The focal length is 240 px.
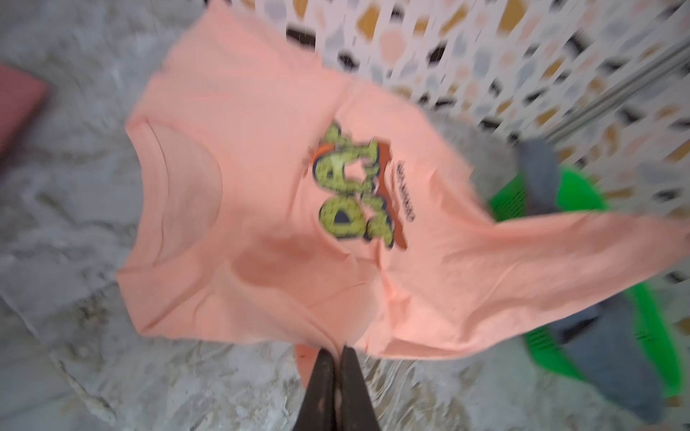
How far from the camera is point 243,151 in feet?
1.10

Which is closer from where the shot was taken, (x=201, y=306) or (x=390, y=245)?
(x=201, y=306)

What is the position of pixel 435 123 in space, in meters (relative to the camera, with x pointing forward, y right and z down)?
(0.537, 0.211, -0.211)

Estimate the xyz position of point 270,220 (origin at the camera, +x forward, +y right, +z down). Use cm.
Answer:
(31.5, -9.2, -0.6)

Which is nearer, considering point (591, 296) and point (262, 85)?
point (591, 296)

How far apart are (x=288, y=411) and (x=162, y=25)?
511 millimetres

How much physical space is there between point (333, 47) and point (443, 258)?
0.43 meters

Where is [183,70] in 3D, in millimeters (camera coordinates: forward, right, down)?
(341, -221, -204)

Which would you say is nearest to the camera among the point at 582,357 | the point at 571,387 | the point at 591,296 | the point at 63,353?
the point at 63,353

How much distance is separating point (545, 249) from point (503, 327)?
4.09 inches

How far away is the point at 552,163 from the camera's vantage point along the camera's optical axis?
421 millimetres

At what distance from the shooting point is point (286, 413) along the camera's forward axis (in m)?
0.25

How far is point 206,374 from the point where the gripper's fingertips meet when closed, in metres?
0.21

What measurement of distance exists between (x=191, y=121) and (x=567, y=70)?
0.71 meters

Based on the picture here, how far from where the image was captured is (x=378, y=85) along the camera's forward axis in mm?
532

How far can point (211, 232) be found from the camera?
279mm

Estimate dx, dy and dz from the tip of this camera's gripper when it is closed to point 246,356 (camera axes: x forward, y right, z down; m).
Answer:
(0.159, -0.098, 0.078)

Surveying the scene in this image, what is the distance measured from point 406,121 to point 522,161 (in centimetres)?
21.5

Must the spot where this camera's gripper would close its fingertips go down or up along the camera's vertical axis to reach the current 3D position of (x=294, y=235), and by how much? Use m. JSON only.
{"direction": "up", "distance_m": 0.037}

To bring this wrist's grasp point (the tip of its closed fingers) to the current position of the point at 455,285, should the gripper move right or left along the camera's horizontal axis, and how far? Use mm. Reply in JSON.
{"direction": "right", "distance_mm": 164}

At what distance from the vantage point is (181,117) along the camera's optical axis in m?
0.31

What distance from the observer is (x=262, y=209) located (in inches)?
12.44

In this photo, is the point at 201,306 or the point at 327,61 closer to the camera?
the point at 201,306

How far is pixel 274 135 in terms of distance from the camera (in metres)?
0.36

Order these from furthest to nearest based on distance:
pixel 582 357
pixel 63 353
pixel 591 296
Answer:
pixel 582 357 > pixel 591 296 > pixel 63 353

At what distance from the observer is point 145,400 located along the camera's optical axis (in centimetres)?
21.4

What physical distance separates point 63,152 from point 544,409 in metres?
0.71
